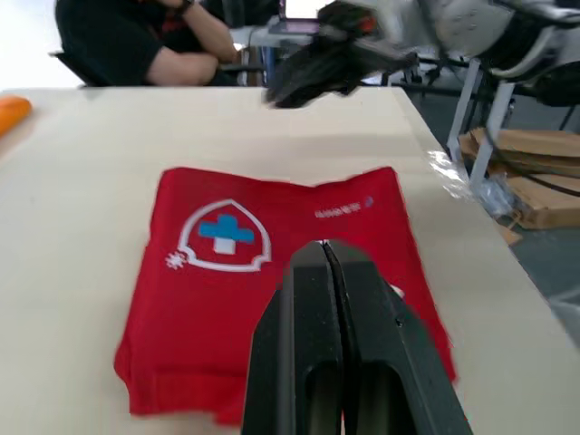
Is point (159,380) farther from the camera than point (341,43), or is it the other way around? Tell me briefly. Of point (159,380) and point (341,43), the more distant from the viewpoint is point (341,43).
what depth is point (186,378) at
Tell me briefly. In camera coordinates, point (186,378) has a depth of 17.1 centimetres.
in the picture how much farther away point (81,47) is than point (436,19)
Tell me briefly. The depth of point (81,47) exceeds that of point (436,19) by 54.3 centimetres.
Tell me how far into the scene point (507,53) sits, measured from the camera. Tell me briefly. The camera sees point (507,53) at a depth of 28.4 centimetres.
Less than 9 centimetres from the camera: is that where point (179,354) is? No
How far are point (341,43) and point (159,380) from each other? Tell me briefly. Straight-line distance, point (341,43) to point (159,380): 24.0 centimetres.
